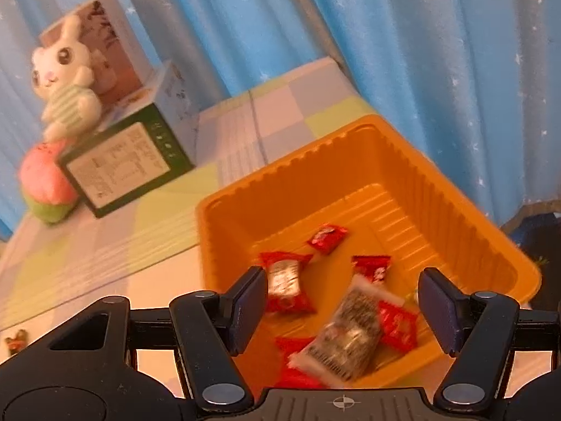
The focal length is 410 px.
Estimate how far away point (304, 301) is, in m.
0.34
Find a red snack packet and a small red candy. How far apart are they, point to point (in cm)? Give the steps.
Red snack packet: pixel (330, 234), depth: about 39.1 cm
Small red candy: pixel (397, 321), depth: about 27.7 cm
Gap across the image: about 6.9 cm
Depth gap = 39.1 - 27.7 = 11.4 cm
Distance = sqrt(gap across the image^2 + depth gap^2) = sqrt(6.9^2 + 11.4^2) = 13.3 cm
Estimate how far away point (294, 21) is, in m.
0.79
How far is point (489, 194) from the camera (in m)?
1.06
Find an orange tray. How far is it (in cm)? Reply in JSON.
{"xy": [360, 177], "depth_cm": 44.3}
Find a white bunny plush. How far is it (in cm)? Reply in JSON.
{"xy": [62, 66], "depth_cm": 51.5}
